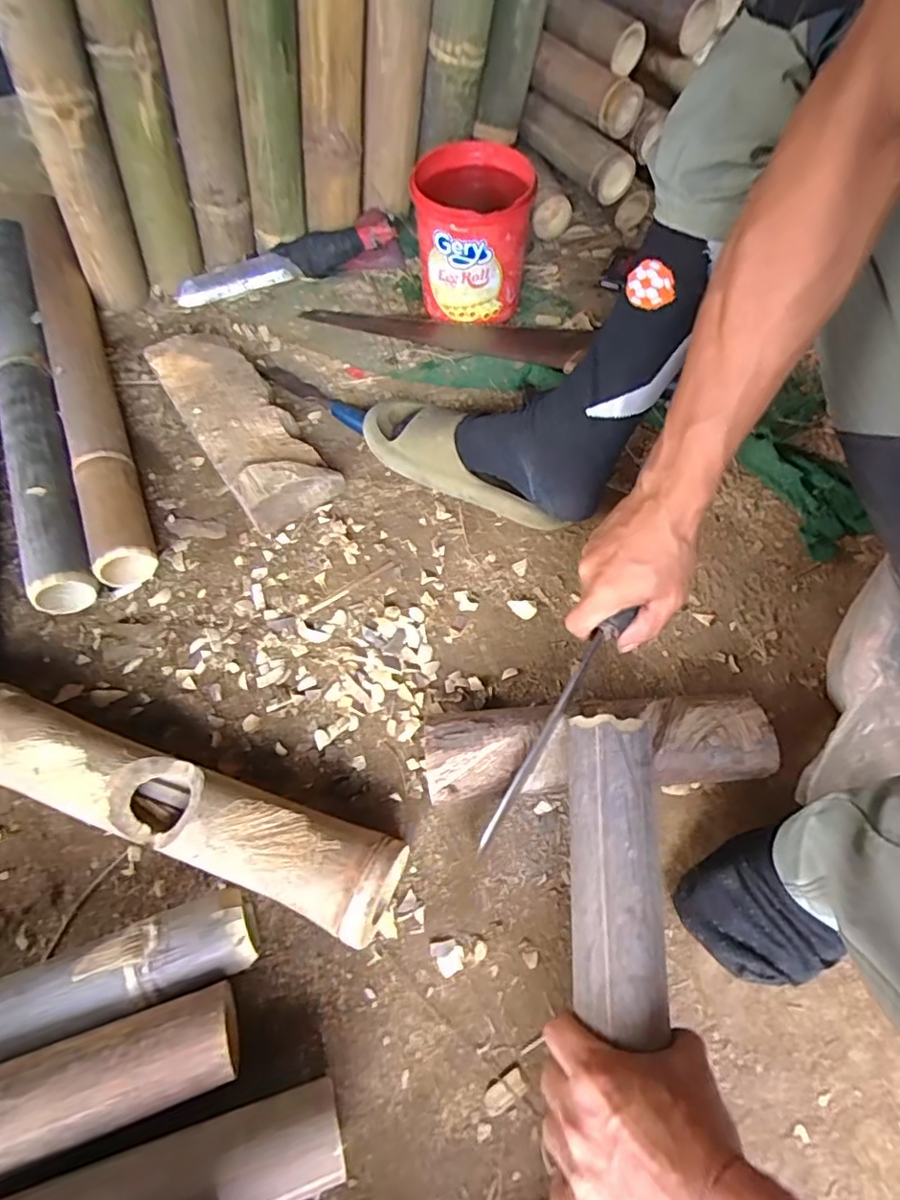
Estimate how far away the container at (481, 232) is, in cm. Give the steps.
Endpoints: (472, 140), (472, 323)
True size ≈ 22.9 cm
Apparent size = 323 - 140 = 183 px
Focal length ≈ 590 px
Distance from the camera = focal length × true size / apparent size = 590 × 22.9 / 183 = 73.8 cm
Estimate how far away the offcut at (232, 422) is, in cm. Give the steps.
Endpoints: (177, 335), (303, 519)
True size ≈ 25.6 cm
Apparent size = √((303 - 177)² + (519 - 335)²) = 223 px
Distance from the camera = focal length × true size / apparent size = 590 × 25.6 / 223 = 67.7 cm
